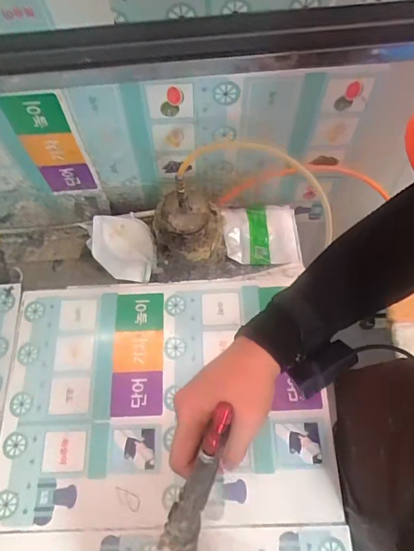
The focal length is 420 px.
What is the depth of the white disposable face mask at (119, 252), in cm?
79.6
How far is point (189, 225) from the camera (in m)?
0.68
